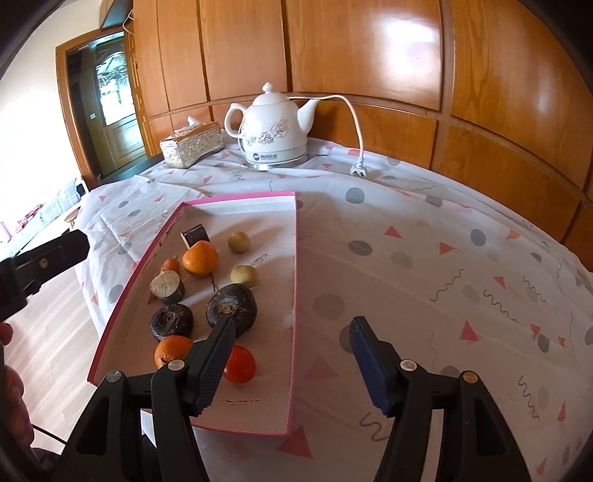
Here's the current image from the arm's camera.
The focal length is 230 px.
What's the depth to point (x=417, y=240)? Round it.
~28 cm.
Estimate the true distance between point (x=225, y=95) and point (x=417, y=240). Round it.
~74 cm.
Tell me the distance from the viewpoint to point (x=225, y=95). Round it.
~61 cm.
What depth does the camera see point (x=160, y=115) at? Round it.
~91 cm.
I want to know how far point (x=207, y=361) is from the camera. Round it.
~8 cm.
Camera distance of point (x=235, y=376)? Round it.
~15 cm.
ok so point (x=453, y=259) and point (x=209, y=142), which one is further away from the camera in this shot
Point (x=209, y=142).
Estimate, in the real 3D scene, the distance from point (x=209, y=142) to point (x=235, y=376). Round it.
~65 cm.
